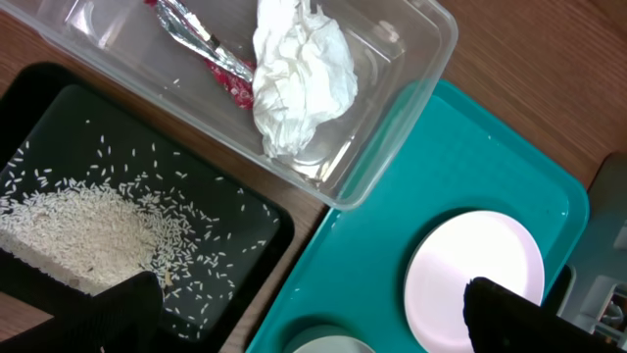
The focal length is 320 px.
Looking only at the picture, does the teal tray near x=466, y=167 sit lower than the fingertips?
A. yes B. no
B
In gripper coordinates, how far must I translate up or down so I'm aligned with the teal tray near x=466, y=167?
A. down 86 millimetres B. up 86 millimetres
A
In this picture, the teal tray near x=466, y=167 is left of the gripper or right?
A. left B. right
B
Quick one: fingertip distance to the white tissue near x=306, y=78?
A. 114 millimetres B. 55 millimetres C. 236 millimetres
C
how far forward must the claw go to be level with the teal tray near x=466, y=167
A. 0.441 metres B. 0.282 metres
B
